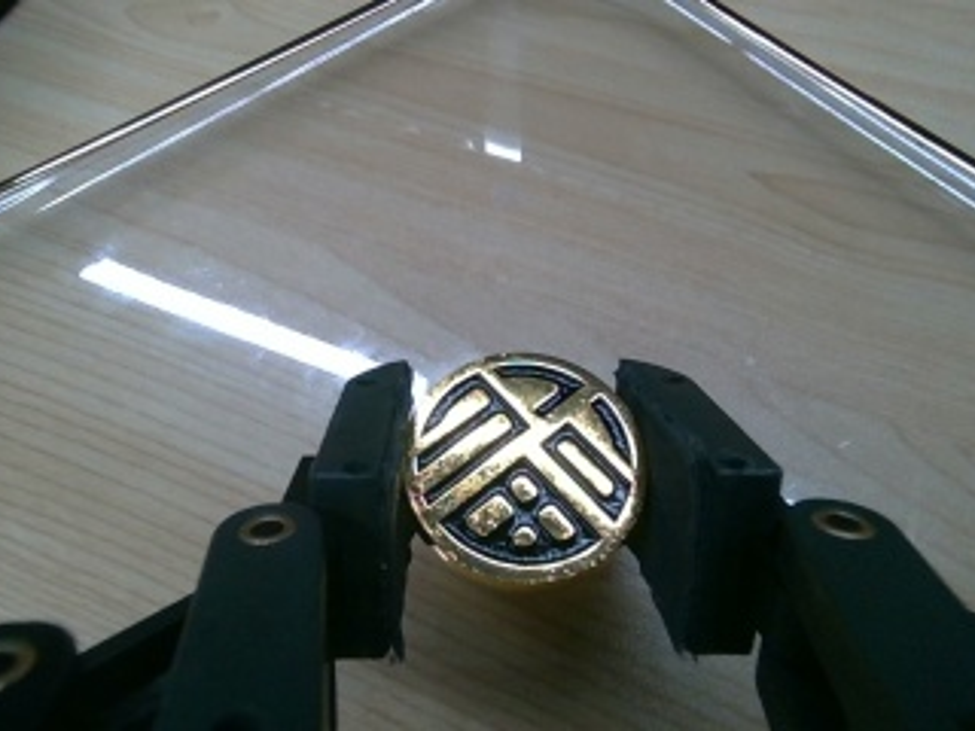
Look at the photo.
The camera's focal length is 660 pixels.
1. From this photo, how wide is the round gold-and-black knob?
3 cm
